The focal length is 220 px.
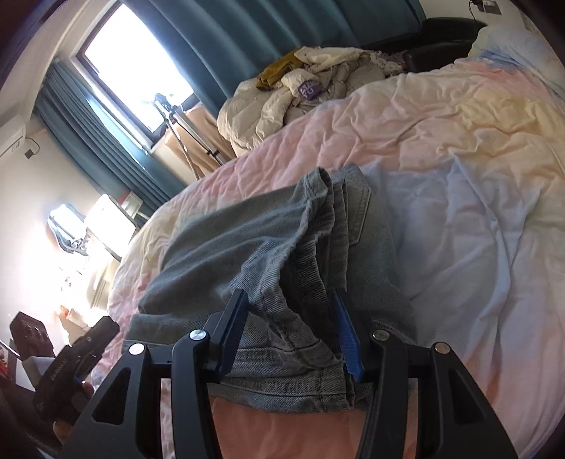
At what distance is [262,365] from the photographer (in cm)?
13.4

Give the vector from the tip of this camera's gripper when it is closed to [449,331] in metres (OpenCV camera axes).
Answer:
(0.135, 0.042, 0.002)

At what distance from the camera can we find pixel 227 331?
82 millimetres

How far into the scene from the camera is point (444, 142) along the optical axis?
233 mm

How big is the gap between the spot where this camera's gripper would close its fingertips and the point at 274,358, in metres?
0.05

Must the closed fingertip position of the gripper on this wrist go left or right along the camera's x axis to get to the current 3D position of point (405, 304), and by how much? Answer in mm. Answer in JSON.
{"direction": "right", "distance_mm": 83}

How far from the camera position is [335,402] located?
0.11 meters

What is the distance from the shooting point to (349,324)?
0.08 metres

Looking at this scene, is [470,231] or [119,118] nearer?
[470,231]

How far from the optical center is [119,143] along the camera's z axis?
116.7cm

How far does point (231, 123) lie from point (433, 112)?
0.90m

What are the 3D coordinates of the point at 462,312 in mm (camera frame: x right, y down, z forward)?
(151, 66, 133)

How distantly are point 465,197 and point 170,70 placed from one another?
5.847 ft

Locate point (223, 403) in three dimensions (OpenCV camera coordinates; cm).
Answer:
(-7.1, 18.4, 17.9)

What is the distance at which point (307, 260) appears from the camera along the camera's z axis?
0.438ft

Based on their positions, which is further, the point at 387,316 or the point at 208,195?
the point at 208,195

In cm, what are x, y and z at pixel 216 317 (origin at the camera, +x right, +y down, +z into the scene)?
(-3.3, 3.8, 9.2)

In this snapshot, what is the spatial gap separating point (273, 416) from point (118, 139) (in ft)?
6.11

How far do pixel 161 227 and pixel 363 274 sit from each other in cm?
54.2

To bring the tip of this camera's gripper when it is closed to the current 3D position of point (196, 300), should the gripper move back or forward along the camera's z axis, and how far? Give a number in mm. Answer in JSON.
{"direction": "forward", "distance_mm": 63}

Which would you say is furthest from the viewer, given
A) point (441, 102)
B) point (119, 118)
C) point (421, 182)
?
point (119, 118)

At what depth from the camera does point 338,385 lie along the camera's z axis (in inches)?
4.47

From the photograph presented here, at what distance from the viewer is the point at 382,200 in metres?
0.25

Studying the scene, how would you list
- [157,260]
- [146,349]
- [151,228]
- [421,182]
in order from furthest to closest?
[151,228]
[157,260]
[421,182]
[146,349]

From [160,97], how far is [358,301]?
4.178 feet

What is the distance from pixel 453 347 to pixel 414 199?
17.2 cm

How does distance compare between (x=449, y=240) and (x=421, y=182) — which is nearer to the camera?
(x=449, y=240)
